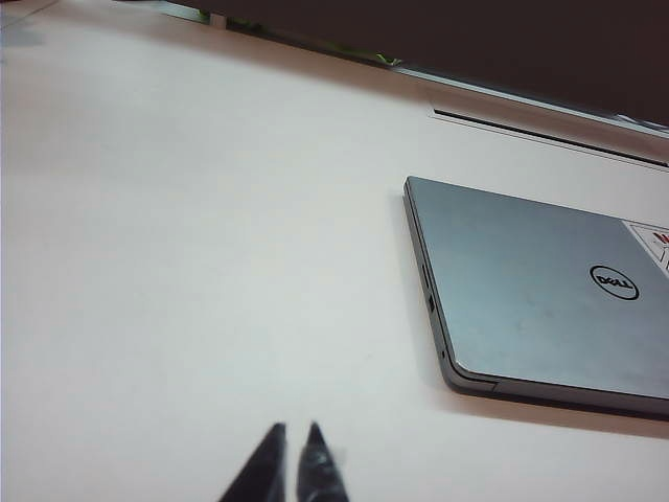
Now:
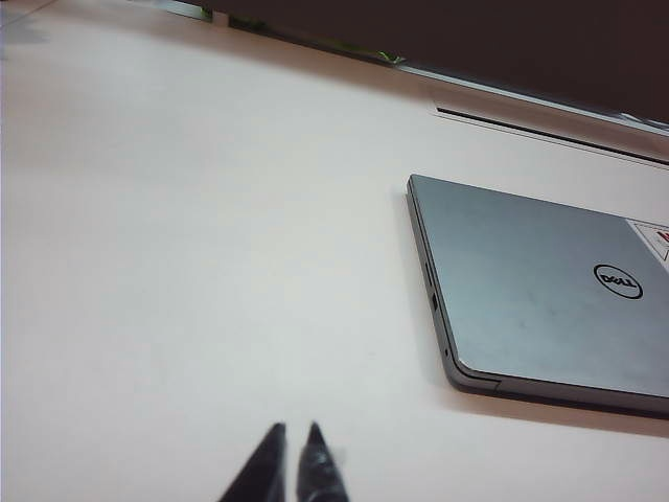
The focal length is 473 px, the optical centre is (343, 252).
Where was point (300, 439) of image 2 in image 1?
[300, 439]
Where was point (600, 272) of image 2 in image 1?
[596, 273]
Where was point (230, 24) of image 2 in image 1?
[227, 26]
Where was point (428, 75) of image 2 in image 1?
[425, 77]
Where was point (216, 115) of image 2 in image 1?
[214, 117]
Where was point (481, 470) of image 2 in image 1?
[478, 471]
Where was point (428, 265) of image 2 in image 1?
[424, 266]
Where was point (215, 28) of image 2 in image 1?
[212, 30]
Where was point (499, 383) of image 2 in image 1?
[496, 384]
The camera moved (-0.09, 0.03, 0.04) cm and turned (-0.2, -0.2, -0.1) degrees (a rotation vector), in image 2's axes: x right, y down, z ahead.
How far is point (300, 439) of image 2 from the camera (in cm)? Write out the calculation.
Same point in image 1: (300, 439)
Lens distortion: small
Without the rotation = (300, 439) rotated by (0.2, 0.2, 0.1) degrees = (301, 437)
Parallax in y = 437 - 439 = -2 px, too small to triangulate
Depth by eye ≈ 23.9 cm
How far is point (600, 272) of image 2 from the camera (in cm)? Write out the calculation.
Same point in image 1: (596, 273)
Lens distortion: small
Without the rotation = (596, 273) rotated by (0.2, 0.2, 0.1) degrees = (598, 272)
Parallax in x = 598 - 600 = -2 px, too small to triangulate
Depth by eye ≈ 38.9 cm
